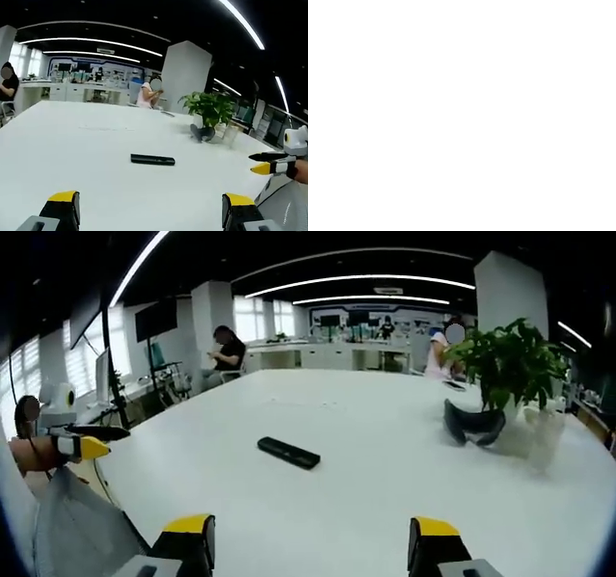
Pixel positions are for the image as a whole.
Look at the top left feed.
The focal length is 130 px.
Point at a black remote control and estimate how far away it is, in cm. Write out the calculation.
Location: (153, 160)
Opposite edges: (130, 158), (175, 162)
Size in the image = sqrt((175 - 130)^2 + (162 - 158)^2) = 45 px
Physical size: about 15.2 cm
Distance = focal length * physical size / size in the image = 130 * 15.2 / 45 = 43.9 cm
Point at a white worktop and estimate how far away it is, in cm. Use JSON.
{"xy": [103, 137], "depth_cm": 50.3}
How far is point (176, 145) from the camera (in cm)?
60.3
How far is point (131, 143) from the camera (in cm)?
51.6
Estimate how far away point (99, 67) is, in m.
4.305
